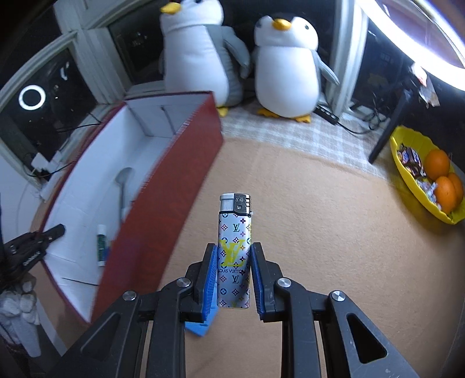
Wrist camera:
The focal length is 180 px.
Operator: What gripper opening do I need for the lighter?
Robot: 0.8 inches
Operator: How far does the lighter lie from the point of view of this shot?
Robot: 4.5 inches
